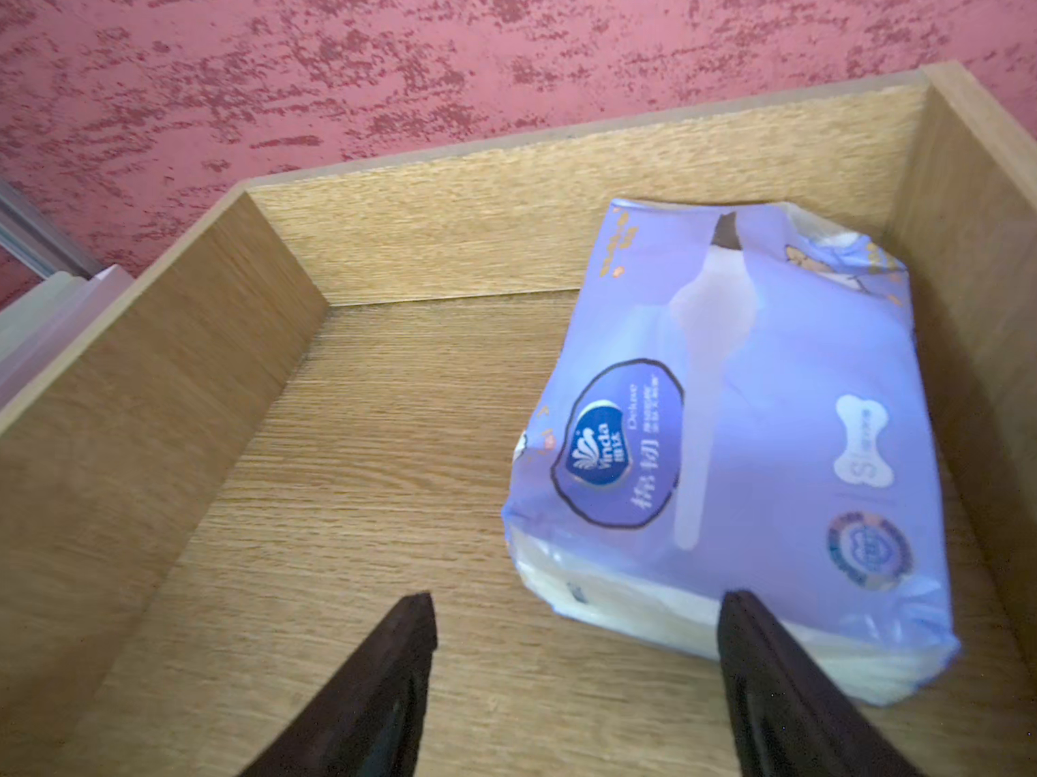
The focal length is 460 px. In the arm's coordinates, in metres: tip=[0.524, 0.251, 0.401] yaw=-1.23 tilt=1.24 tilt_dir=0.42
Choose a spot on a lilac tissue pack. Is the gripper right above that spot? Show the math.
Lilac tissue pack: at (738, 312)
Spot straight below the gripper: (618, 687)
Gap right in the picture ~ 0.051 m
Gap up in the picture ~ 0.073 m
Picture right, in the arm's axes = (cos(yaw), sin(yaw)) = (cos(-1.23), sin(-1.23)) = (0.334, -0.942)
Picture up, in the arm's axes = (-sin(yaw), cos(yaw)) = (0.942, 0.334)
Move = gap right * picture right + gap up * picture up = 0.051 * (0.334, -0.942) + 0.073 * (0.942, 0.334) = (0.086, -0.024) m
New position = tip + move = (0.524, 0.251) + (0.086, -0.024) = (0.610, 0.227) m
Distance to move = sqrt(0.086**2 + (-0.024)**2) = 0.089 m
Lined up (within 0.02 m)? 0.089 >= 0.02, so no
